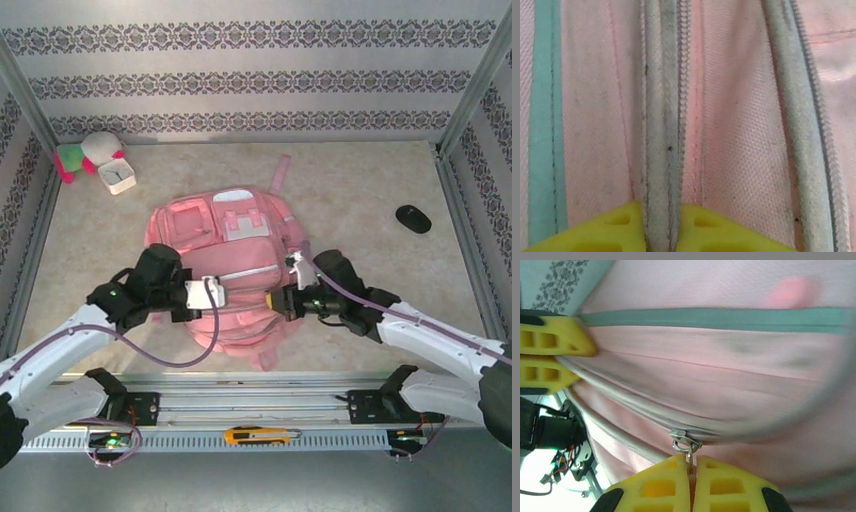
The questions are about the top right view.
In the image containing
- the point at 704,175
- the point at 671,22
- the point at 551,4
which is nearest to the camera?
the point at 671,22

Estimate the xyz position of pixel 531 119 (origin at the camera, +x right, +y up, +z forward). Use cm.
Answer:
(-6.2, 0.2, 13.9)

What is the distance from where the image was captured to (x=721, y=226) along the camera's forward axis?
8.2cm

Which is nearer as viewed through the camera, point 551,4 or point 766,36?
point 766,36

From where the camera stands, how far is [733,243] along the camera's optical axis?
0.248 ft

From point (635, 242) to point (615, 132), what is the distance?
0.192 ft

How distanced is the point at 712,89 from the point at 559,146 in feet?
0.20

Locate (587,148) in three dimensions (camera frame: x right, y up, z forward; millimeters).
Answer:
(-36, -8, 128)

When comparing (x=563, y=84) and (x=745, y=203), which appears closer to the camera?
(x=745, y=203)

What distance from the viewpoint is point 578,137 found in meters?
0.13

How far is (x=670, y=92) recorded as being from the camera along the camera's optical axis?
93mm

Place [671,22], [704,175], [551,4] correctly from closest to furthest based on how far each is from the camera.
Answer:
[671,22], [704,175], [551,4]

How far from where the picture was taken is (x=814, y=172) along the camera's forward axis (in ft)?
0.36

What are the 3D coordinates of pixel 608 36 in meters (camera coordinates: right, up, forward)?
(-0.031, 0.035, 0.136)

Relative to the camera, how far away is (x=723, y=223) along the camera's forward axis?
83mm

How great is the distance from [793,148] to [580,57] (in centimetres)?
8.5

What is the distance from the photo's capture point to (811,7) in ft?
0.43

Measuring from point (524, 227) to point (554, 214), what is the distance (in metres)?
0.01

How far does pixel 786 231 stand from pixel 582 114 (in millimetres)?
79

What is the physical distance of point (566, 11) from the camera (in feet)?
0.47

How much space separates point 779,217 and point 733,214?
13 mm

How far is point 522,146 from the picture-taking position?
0.14 m

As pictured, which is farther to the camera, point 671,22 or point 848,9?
point 848,9
